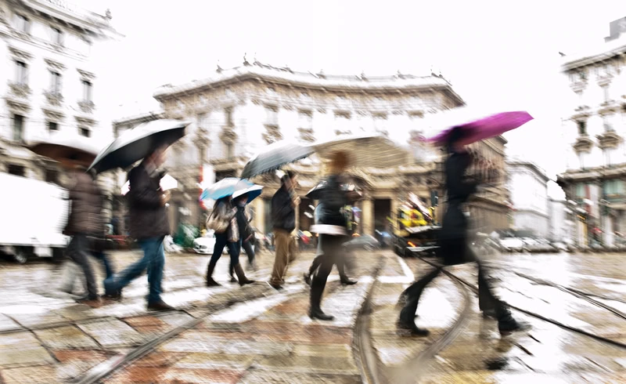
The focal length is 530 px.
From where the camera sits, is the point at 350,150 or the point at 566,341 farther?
the point at 350,150

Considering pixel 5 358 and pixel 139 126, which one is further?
pixel 139 126

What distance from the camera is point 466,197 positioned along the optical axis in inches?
166

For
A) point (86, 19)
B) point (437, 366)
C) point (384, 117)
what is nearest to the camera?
point (437, 366)

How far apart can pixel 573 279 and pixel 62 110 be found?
2898 cm

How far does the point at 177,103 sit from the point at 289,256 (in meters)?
28.7

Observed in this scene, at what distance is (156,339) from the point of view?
407 centimetres

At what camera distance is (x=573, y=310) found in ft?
18.1

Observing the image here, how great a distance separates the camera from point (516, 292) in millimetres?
7105

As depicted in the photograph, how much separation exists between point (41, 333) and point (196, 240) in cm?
2079

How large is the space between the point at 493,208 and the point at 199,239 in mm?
19874

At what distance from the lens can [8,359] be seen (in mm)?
3502

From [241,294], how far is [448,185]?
374 centimetres

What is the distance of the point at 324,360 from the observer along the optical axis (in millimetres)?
3508

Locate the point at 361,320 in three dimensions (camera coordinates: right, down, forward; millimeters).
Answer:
(465, 1216, 5012)

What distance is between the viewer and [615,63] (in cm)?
4178

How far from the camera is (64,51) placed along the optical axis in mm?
30516

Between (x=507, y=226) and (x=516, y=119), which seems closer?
(x=516, y=119)

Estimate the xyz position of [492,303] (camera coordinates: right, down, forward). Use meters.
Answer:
(1.41, 0.88, 4.15)

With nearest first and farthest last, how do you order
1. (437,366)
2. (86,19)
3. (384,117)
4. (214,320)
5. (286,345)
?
(437,366) → (286,345) → (214,320) → (86,19) → (384,117)

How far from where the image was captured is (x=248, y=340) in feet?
13.6

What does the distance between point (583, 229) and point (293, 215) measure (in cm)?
4133

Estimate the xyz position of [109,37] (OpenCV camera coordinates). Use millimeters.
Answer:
(-12781, -9690, 33062)
